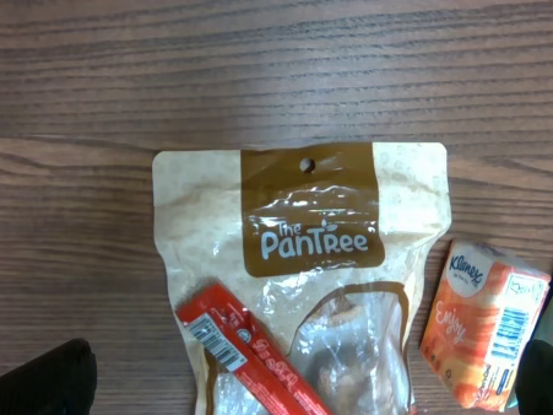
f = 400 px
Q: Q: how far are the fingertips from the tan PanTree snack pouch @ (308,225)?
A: 11.0 cm.
